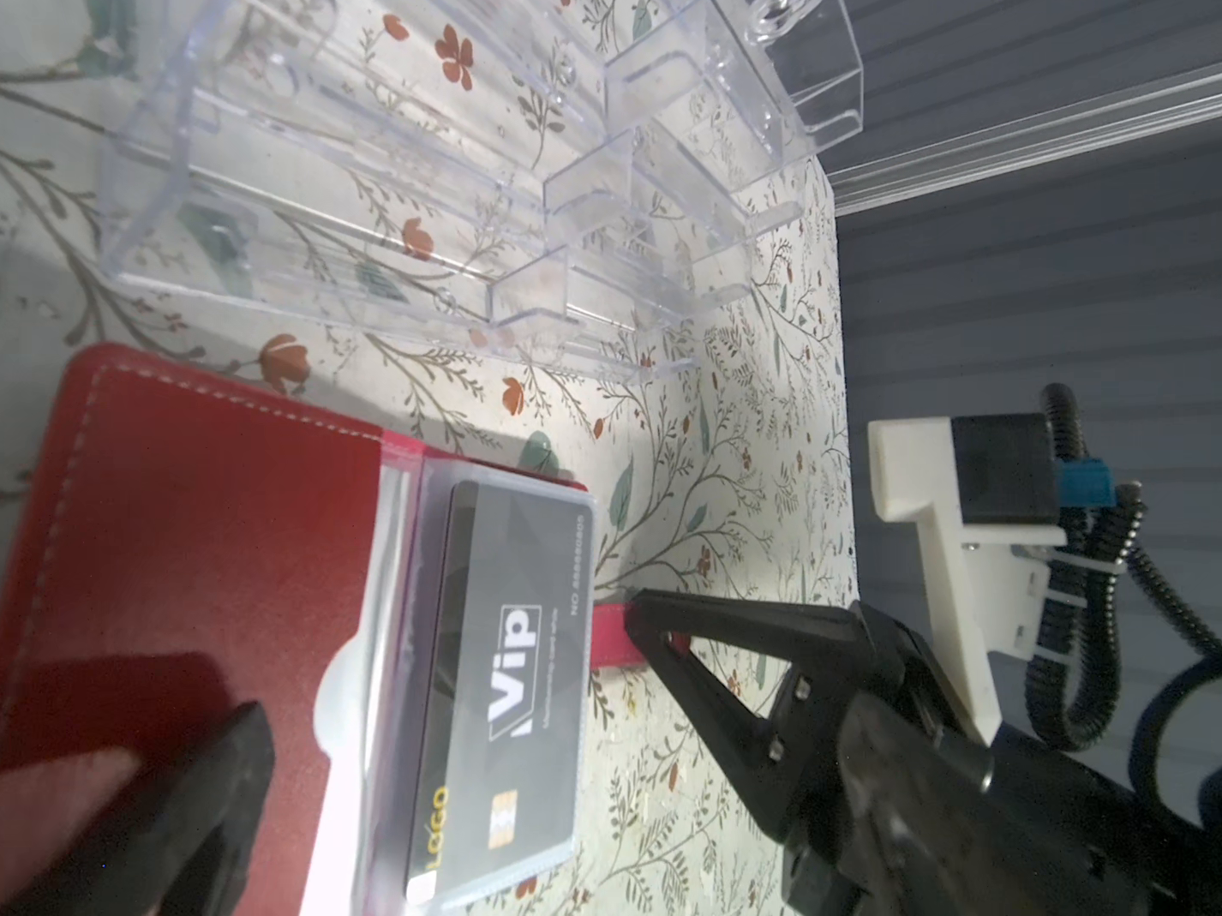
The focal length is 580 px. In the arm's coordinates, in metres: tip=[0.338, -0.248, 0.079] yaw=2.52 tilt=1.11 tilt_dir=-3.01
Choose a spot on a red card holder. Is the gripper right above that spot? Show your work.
Red card holder: at (189, 557)
Spot straight below the gripper: (382, 687)
Offset right in the image: about -0.040 m
Offset up in the image: about 0.027 m
Image right, in the arm's axes = (cos(yaw), sin(yaw)) = (cos(2.52), sin(2.52)) = (-0.813, 0.582)
Image up, in the arm's axes = (-sin(yaw), cos(yaw)) = (-0.582, -0.813)
Move = offset right * image right + offset up * image up = -0.040 * (-0.813, 0.582) + 0.027 * (-0.582, -0.813) = (0.017, -0.045) m
Goal = tip + move = (0.338, -0.248) + (0.017, -0.045) = (0.355, -0.293) m
Distance to move = sqrt(0.017^2 + (-0.045)^2) = 0.048 m
Lined up (within 0.02 m)? 0.048 >= 0.02, so no
